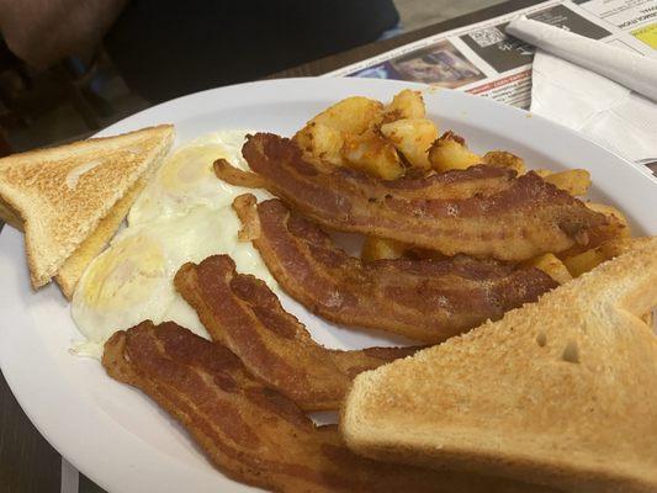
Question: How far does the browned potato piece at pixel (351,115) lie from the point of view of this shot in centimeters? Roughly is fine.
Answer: 44

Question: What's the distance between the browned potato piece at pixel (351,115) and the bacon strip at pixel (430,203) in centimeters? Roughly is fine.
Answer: 6

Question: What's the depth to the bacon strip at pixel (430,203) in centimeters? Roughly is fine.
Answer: 40

